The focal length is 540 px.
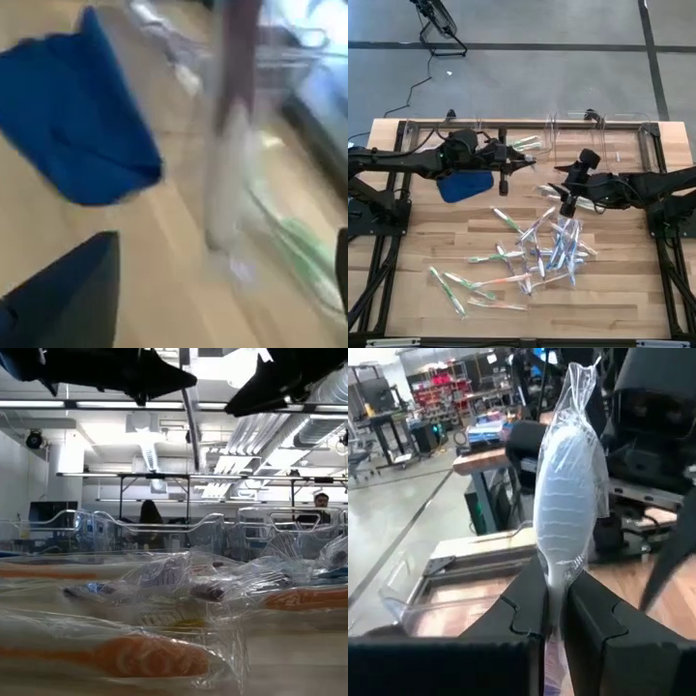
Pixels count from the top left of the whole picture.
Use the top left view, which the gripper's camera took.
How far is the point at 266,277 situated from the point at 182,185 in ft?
0.329

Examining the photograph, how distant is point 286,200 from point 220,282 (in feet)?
0.388

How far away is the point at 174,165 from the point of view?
17.87 inches

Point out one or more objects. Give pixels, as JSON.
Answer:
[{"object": "held toothbrush", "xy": [224, 93]}]

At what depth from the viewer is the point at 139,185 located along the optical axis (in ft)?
1.393

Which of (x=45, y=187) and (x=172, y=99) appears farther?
(x=172, y=99)

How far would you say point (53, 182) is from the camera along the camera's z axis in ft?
1.317

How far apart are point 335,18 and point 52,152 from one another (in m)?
2.948

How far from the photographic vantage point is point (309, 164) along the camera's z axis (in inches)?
20.10

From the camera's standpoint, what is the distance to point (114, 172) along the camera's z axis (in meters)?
0.425

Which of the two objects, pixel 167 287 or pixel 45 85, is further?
pixel 45 85

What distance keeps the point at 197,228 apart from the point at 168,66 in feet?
0.655

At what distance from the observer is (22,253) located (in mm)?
355

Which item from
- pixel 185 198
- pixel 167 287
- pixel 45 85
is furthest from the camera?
pixel 45 85

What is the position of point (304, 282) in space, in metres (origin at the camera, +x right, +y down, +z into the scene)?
(0.099, 0.082, 0.407)

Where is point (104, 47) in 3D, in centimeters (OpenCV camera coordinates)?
(-6.5, -12.0, 50.3)

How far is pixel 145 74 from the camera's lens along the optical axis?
0.525 metres

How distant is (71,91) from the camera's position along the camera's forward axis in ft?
1.555
